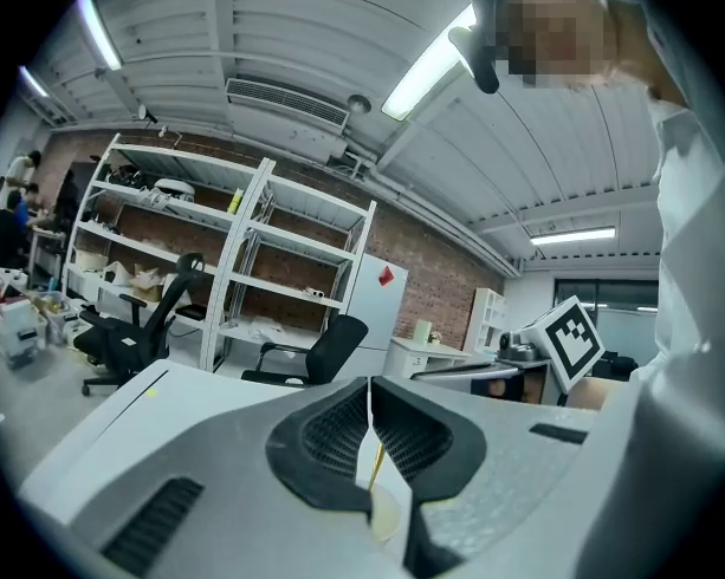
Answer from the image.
Camera distance of the surface at column 215, row 352, in meters? Leave out the unit.
=> 1.47
Under 4 metres from the camera, the surface at column 420, row 168? Write 1 for yes and 0 for no.
=> 1
The surface at column 240, row 200 — depth, in meters? Leave out the unit.
=> 1.21
